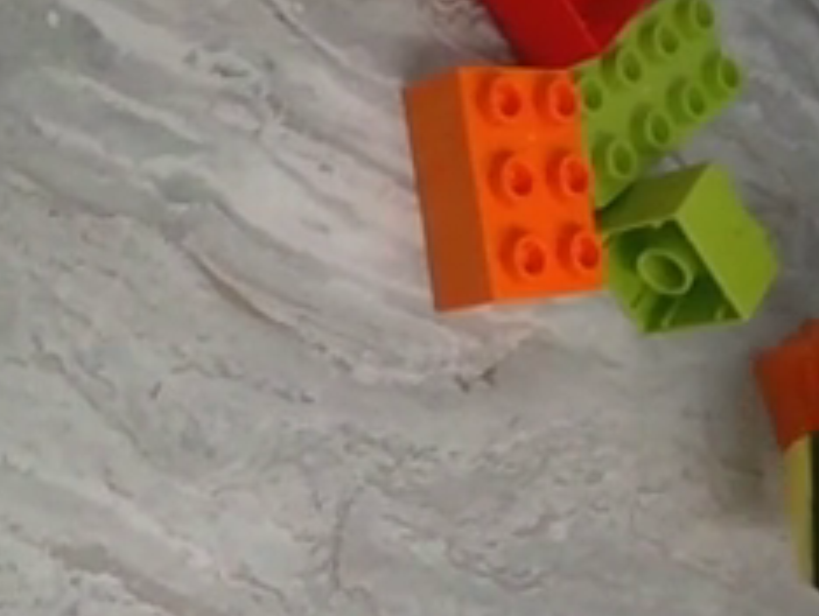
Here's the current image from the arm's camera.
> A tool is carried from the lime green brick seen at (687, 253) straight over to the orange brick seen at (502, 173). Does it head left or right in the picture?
Left.
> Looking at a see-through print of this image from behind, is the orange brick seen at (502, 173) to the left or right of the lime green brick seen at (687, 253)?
Right.
